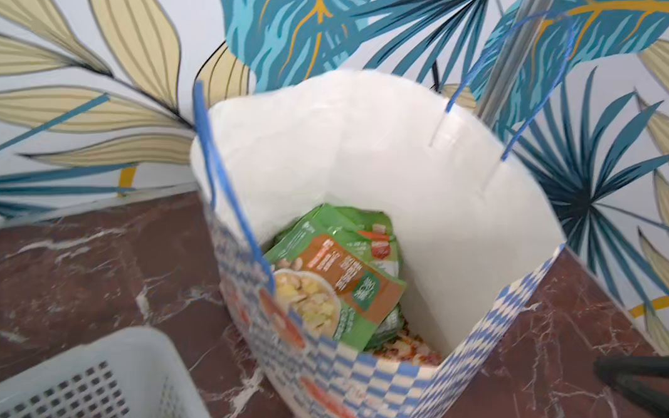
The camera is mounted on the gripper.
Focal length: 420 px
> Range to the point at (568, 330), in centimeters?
That's 59.9 cm.
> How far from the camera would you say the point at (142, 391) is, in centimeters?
Somewhere near 41.8 cm.
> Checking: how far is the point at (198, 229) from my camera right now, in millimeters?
The depth is 604 mm.
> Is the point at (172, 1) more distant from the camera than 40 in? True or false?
false
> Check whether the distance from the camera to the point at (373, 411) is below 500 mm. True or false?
true
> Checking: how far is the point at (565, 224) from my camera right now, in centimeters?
The camera is 77.7 cm from the point at (565, 224).
